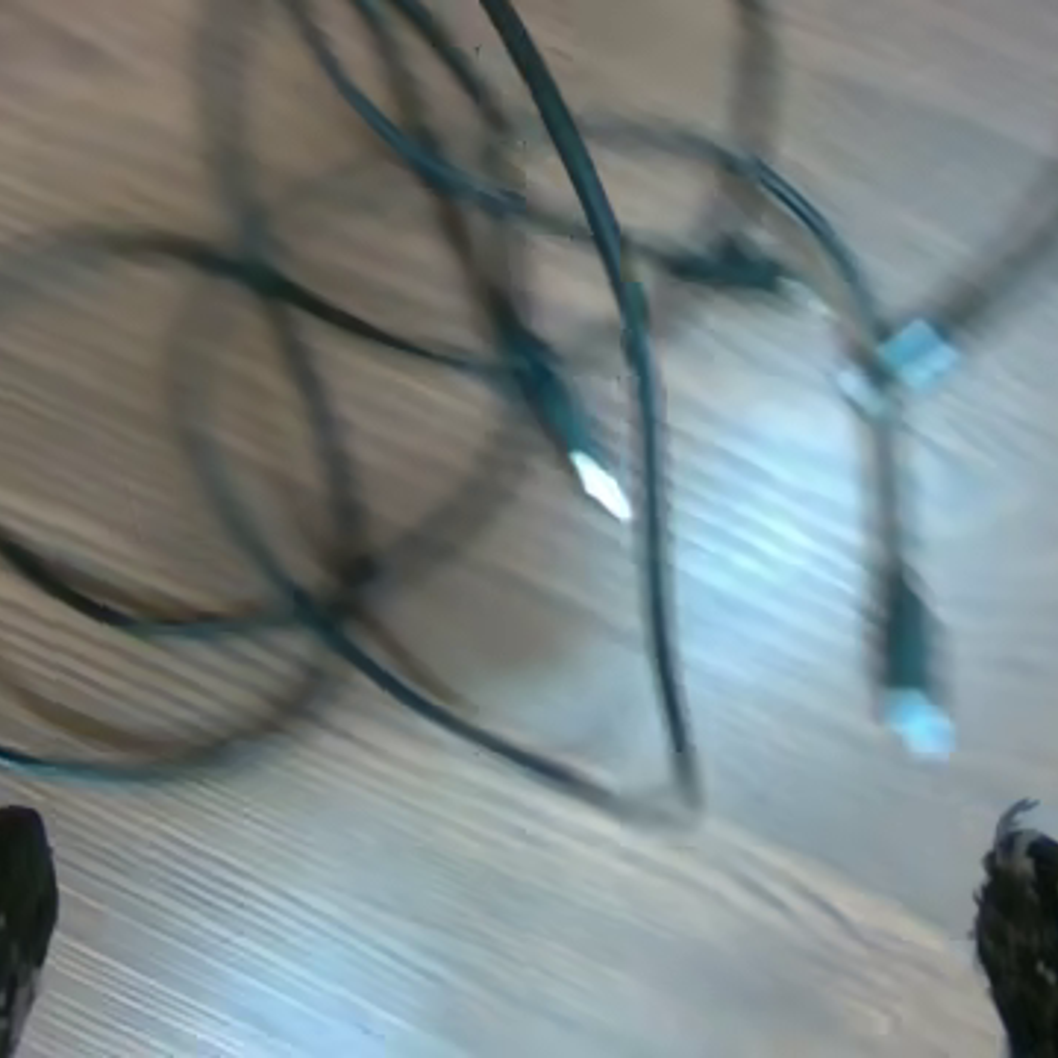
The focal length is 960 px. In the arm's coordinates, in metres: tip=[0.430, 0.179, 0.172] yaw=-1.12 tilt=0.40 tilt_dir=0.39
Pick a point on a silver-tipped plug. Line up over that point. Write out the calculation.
Silver-tipped plug: pixel (601, 486)
Spot straight below the gripper: (510, 611)
Error right in the picture: about 0.025 m
Error up in the picture: about 0.037 m
Picture right, in the arm's axes = (cos(yaw), sin(yaw)) = (cos(-1.12), sin(-1.12)) = (0.436, -0.900)
Picture up, in the arm's axes = (-sin(yaw), cos(yaw)) = (0.900, 0.436)
Move = error right * picture right + error up * picture up = 0.025 * (0.436, -0.900) + 0.037 * (0.900, 0.436) = (0.044, -0.006) m
Goal = tip + move = (0.430, 0.179) + (0.044, -0.006) = (0.474, 0.173) m
Length of the move = sqrt(0.044^2 + (-0.006)^2) = 0.044 m
Already lined up (within 0.02 m)? 0.044 >= 0.02, so no
